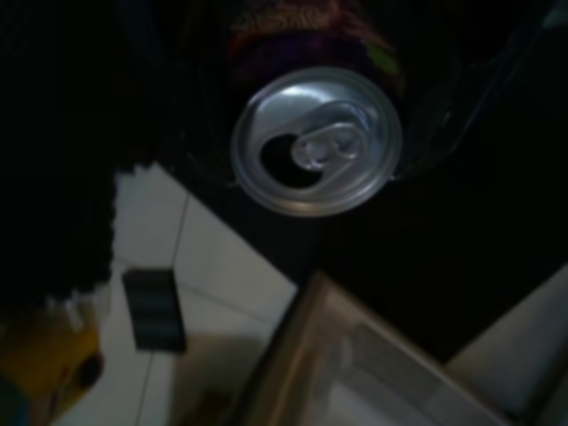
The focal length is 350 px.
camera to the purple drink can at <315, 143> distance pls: Relative to the camera, the purple drink can at <315, 143> sits at a depth of 3.2 inches.
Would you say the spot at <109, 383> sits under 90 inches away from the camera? yes
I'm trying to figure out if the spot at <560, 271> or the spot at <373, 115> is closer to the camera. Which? Between the spot at <373, 115> and the spot at <560, 271>, the nearer to the camera turns out to be the spot at <373, 115>.
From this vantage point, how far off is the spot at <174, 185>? The distance from the camera to the spot at <174, 185> is 30.0 inches.
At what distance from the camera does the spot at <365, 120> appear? Seen from the camera, the spot at <365, 120> lies at a depth of 3.0 inches.
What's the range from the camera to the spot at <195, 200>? Relative to the camera, the spot at <195, 200> sits at a depth of 29.9 inches.
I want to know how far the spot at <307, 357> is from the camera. The photo places the spot at <307, 357> at a depth of 15.8 inches.
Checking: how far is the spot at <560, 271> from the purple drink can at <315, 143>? The actual distance between the spot at <560, 271> and the purple drink can at <315, 143> is close to 28.7 inches.
